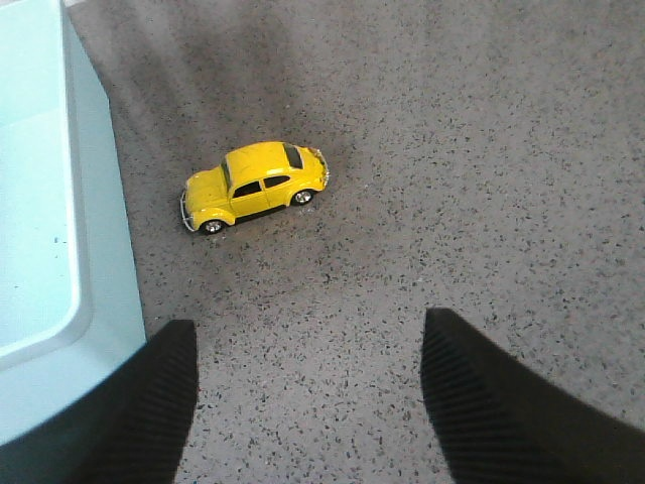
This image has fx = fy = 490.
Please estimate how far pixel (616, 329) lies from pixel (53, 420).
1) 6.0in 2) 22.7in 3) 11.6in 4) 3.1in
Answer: 3) 11.6in
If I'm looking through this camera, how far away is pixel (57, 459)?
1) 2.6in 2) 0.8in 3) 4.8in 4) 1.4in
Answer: 1) 2.6in
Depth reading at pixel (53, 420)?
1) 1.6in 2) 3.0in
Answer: 2) 3.0in
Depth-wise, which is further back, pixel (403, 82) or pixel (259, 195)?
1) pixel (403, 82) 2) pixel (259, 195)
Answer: 1) pixel (403, 82)
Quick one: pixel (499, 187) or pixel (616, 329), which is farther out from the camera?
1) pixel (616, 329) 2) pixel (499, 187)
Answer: 2) pixel (499, 187)
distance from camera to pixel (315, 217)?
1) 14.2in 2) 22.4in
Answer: 1) 14.2in
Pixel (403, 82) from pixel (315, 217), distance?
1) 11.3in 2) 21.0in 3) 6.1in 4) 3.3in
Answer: 3) 6.1in
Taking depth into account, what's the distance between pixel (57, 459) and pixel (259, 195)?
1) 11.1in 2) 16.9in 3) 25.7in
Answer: 1) 11.1in
